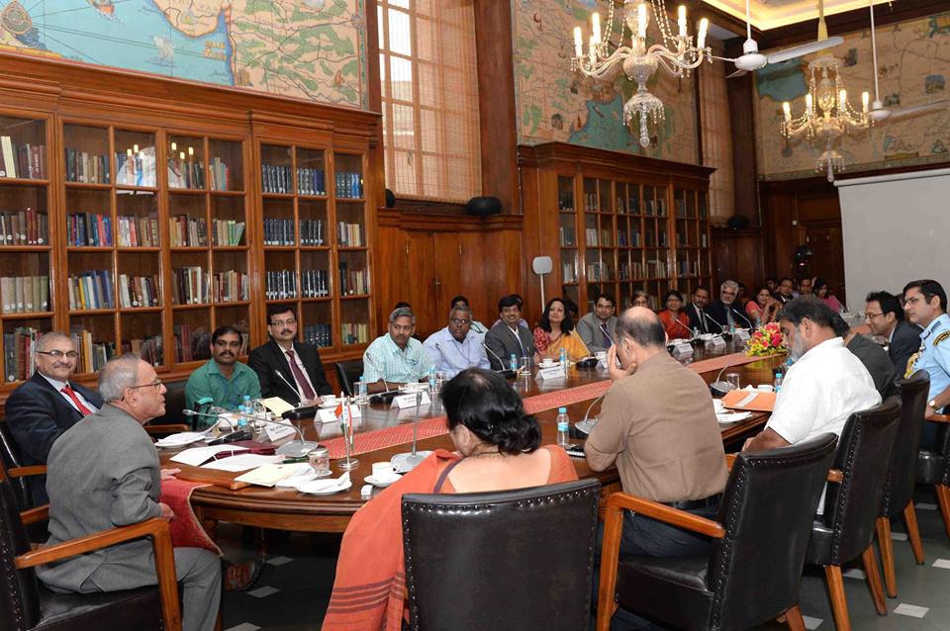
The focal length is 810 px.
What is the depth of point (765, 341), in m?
6.367
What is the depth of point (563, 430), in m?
3.395
